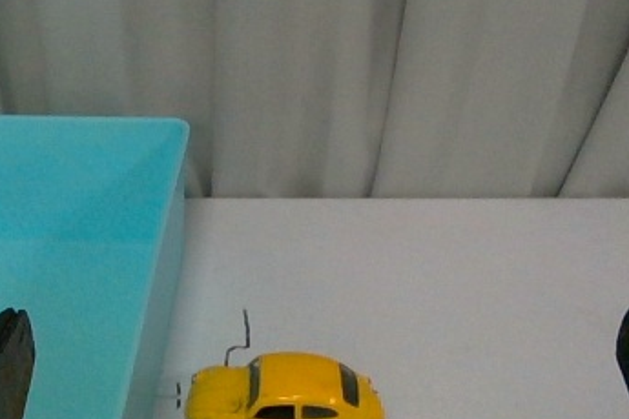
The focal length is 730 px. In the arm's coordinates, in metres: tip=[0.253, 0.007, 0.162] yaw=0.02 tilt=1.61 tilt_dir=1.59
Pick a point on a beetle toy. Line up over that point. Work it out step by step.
Beetle toy: at (283, 405)
Spot straight below the gripper: below the picture
Offset right in the picture ~ 0.014 m
Offset up in the picture ~ 0.185 m
Picture right, in the arm's axes = (cos(yaw), sin(yaw)) = (cos(0.02), sin(0.02)) = (1.000, 0.020)
Picture up, in the arm's axes = (-sin(yaw), cos(yaw)) = (-0.020, 1.000)
Move = offset right * picture right + offset up * picture up = 0.014 * (1.000, 0.020) + 0.185 * (-0.020, 1.000) = (0.010, 0.185) m
Goal = tip + move = (0.253, 0.007) + (0.010, 0.185) = (0.263, 0.192) m
Length of the move = sqrt(0.010**2 + 0.185**2) = 0.185 m
Lined up to begin with (within 0.02 m)? 0.185 >= 0.02, so no
